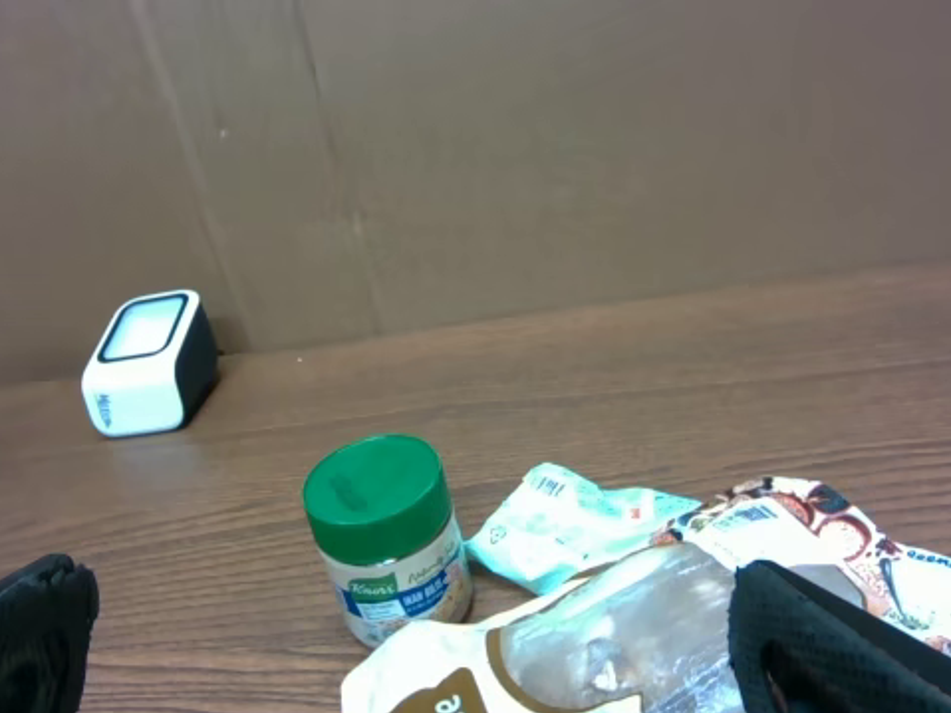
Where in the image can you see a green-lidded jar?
<376, 537>
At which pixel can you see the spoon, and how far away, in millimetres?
not found
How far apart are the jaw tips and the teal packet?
249 mm
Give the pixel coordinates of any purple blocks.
not found
